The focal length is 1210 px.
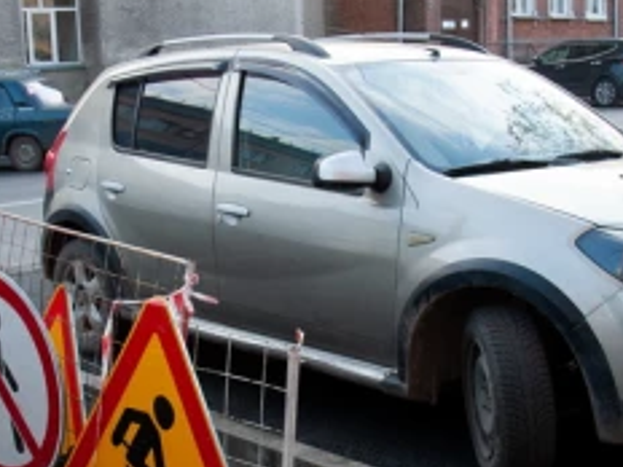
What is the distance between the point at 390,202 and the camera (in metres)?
5.01

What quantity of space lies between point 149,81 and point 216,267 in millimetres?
1239

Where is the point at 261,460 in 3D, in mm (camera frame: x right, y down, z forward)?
(-187, 850, 4476)

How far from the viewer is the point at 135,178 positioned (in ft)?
20.5

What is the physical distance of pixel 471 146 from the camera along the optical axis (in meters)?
5.25

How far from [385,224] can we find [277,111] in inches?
36.8

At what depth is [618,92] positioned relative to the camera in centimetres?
3177

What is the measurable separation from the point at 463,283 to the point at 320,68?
1341 millimetres

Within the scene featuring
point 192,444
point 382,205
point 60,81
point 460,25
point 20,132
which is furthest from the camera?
point 460,25

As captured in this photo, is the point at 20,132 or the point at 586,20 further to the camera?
the point at 586,20

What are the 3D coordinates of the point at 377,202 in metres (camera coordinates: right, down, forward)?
(0.27, -0.13, 5.07)

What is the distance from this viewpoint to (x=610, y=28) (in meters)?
43.8

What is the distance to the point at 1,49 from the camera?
26.4m

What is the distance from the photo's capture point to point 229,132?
581 centimetres

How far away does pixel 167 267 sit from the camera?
4.79 metres

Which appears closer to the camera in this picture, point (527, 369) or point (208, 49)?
point (527, 369)

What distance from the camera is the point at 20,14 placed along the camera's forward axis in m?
26.8

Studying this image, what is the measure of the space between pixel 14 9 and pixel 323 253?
2295 cm

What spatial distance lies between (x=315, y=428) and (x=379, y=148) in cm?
143

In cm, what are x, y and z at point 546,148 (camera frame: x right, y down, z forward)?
(103, -37, 543)

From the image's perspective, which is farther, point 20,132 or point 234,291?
point 20,132

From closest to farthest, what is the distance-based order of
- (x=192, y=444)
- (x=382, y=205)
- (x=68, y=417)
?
(x=192, y=444)
(x=68, y=417)
(x=382, y=205)

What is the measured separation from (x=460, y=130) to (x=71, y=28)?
24.5 m
